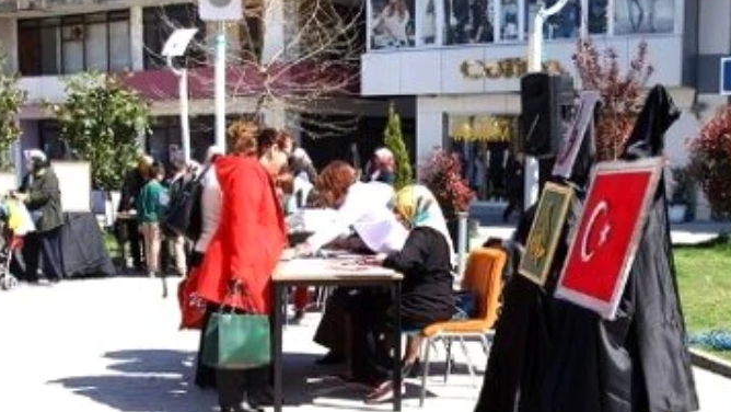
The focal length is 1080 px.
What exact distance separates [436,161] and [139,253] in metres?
6.59

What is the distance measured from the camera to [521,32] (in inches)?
1114

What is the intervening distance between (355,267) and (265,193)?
759mm

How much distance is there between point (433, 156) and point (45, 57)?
22.1m

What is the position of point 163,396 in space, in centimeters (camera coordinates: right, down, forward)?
(-138, 131, 755)

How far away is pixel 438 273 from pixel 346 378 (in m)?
1.35

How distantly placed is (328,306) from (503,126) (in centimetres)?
2190

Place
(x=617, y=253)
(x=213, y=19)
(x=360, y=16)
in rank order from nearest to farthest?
1. (x=617, y=253)
2. (x=213, y=19)
3. (x=360, y=16)

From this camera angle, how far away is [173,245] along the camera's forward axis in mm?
14618

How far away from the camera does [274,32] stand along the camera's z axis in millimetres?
30701

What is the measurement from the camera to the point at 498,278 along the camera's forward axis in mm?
7193

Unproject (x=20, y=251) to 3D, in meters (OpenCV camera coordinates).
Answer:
(-4.49, 0.60, 14.48)

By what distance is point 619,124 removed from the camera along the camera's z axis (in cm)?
1804

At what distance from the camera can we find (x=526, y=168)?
943cm

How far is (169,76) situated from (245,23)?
6.19m

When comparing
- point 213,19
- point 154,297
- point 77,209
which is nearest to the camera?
point 213,19

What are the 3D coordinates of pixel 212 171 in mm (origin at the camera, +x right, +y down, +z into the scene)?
(-984, -223, 7100)

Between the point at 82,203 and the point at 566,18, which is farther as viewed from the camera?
the point at 566,18

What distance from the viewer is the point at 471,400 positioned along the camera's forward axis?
7299 millimetres

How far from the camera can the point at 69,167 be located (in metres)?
15.8

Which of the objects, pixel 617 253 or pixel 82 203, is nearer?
pixel 617 253

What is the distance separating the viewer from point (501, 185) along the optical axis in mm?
29678

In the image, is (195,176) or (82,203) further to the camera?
(82,203)
